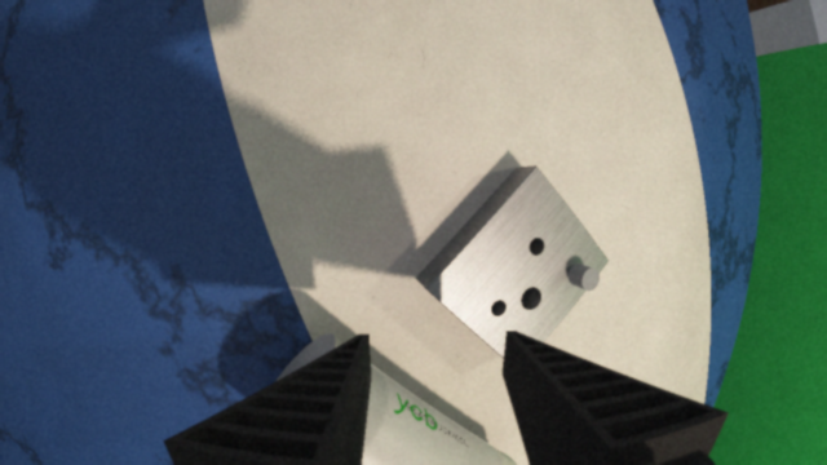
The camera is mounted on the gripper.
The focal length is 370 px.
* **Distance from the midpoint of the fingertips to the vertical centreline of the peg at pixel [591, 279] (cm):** 9.0 centimeters
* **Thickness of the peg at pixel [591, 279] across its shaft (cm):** 1.2 centimeters
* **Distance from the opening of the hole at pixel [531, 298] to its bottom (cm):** 1.3 centimeters
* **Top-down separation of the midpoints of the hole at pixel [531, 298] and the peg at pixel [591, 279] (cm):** 3.0 centimeters
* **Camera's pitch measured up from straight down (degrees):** 14°
